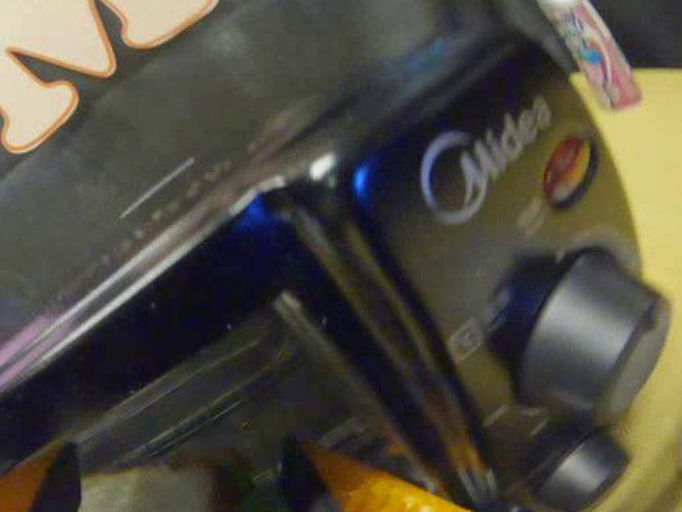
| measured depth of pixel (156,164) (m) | 0.485 |
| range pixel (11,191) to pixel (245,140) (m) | 0.311 |
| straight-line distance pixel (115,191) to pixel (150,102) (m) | 0.136 |
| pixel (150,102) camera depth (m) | 0.462 |
